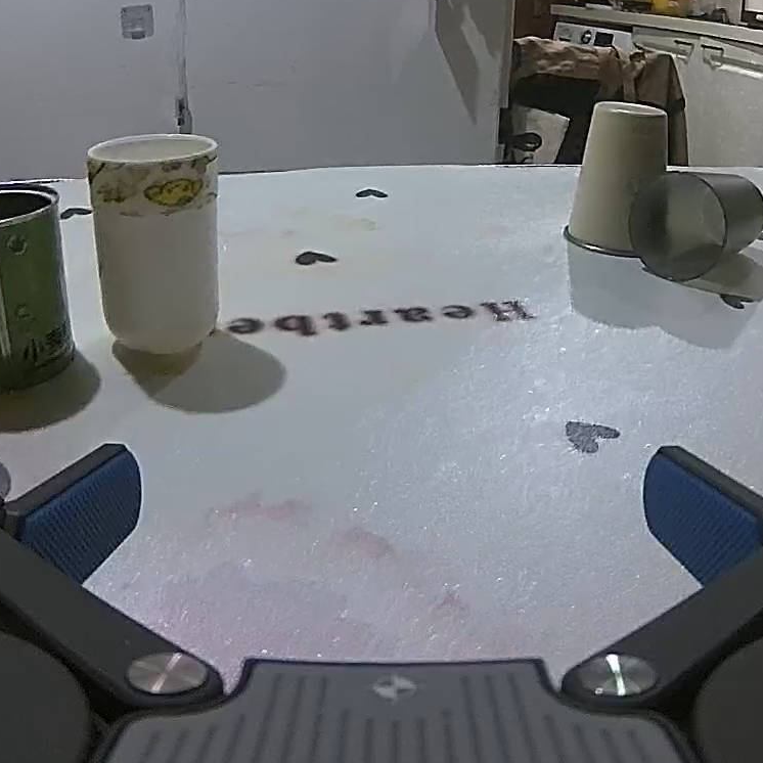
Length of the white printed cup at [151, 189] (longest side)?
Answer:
10.6cm
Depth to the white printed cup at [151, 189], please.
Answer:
32.4cm
